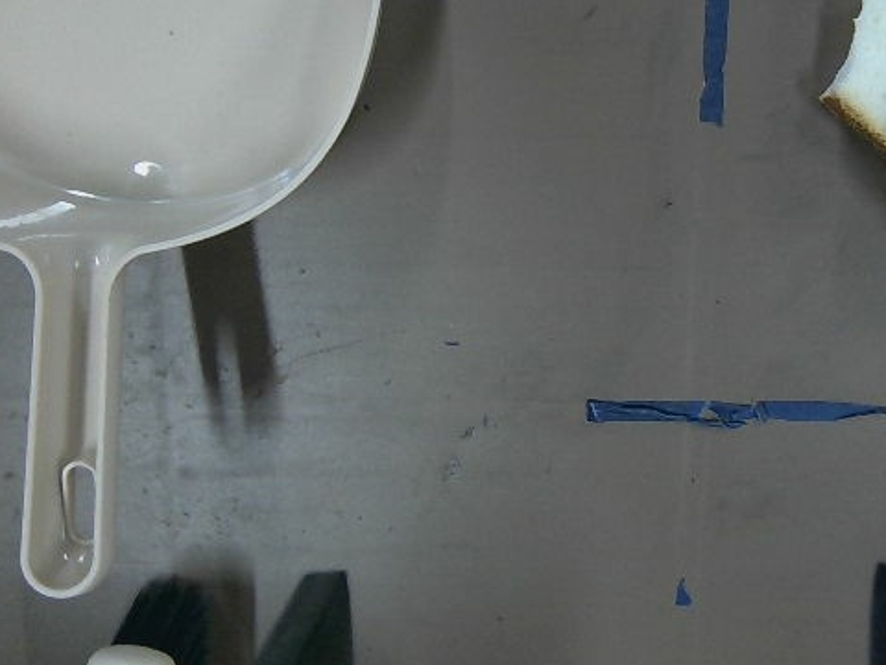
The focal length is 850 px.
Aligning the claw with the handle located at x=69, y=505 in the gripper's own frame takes 192 millimeters left and 42 millimeters down.
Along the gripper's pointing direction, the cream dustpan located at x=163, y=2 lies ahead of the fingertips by 224 millimeters.
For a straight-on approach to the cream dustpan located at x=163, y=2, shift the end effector 176 millimeters left and 158 millimeters up.
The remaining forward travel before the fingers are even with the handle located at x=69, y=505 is 160 millimeters.
